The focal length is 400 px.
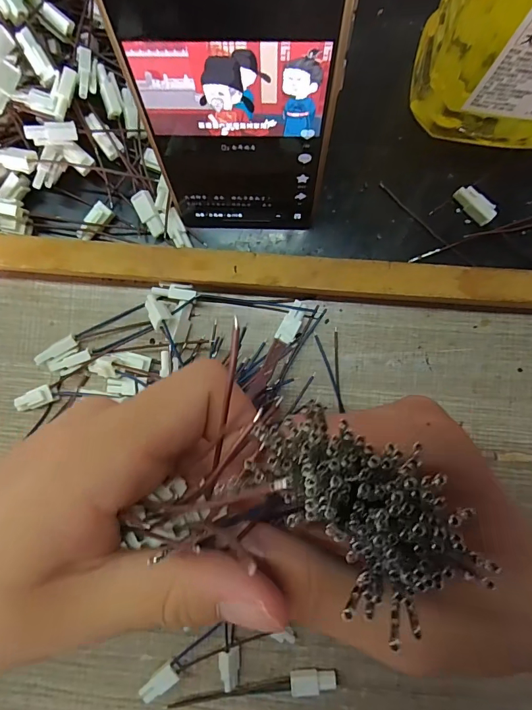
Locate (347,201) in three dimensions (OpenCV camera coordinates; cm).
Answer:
(5.0, -9.3, 24.3)

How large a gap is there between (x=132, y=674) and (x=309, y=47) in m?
0.324

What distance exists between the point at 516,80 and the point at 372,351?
143mm

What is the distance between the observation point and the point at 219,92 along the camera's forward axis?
15.3 cm

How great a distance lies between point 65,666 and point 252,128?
31.3cm

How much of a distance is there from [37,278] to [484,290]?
259 mm

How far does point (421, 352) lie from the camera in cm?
23.6

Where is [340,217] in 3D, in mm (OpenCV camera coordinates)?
(45, -83, 242)

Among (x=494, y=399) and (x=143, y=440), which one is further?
(x=494, y=399)

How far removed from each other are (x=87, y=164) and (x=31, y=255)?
2.47 inches

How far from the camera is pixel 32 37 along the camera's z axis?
0.214 metres

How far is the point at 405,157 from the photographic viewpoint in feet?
0.794

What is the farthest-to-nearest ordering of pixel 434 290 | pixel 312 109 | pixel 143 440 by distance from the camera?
pixel 434 290 > pixel 312 109 > pixel 143 440

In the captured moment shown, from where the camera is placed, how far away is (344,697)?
236 millimetres

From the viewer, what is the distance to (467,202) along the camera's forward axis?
234 millimetres

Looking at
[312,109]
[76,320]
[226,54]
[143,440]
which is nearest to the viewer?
[143,440]

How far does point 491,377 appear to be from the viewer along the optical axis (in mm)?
235

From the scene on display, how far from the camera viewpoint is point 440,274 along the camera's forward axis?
0.720 ft

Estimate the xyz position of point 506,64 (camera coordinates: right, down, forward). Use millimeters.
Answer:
(104, -126, 174)

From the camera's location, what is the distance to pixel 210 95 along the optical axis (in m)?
0.154

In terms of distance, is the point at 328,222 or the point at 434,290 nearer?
the point at 434,290

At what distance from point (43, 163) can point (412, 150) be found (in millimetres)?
214

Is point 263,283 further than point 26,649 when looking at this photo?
Yes
